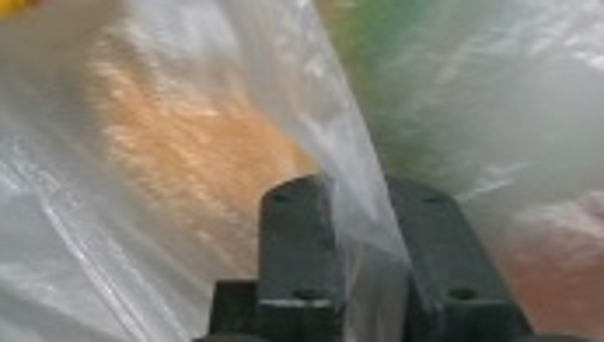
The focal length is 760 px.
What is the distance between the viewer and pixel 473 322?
76mm

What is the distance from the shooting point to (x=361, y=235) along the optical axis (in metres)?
0.096

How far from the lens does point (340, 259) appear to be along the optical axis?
88 mm

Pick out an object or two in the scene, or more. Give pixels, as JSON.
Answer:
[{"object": "clear plastic bag", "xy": [284, 36]}]

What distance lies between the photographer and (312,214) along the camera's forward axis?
99 millimetres

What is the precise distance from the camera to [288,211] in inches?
3.97

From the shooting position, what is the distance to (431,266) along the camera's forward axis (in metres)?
0.084

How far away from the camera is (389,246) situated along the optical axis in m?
0.092

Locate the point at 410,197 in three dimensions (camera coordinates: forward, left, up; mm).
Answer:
(106, -15, -4)

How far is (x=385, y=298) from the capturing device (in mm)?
90
